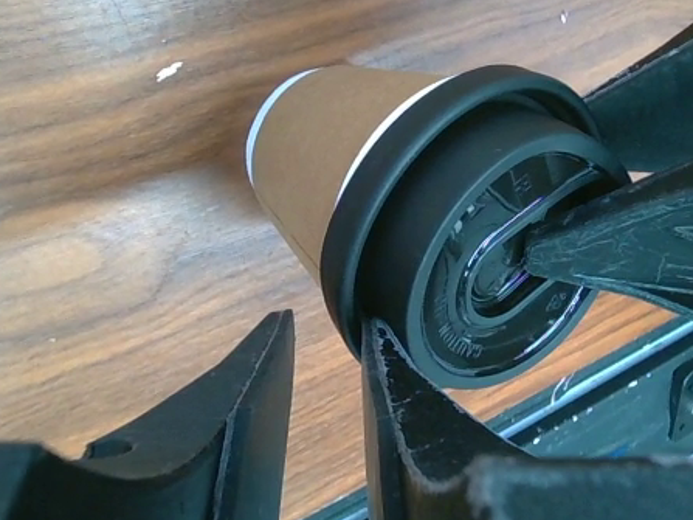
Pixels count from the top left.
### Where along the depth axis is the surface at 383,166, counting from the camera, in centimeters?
12.8 centimeters

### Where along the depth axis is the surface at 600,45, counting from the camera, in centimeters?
27.6 centimeters

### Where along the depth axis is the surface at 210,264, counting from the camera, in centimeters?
22.5 centimeters

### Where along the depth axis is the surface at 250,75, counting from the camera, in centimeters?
20.2 centimeters

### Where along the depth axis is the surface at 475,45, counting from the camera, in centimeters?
24.1 centimeters

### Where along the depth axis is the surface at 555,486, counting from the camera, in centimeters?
3.3 centimeters

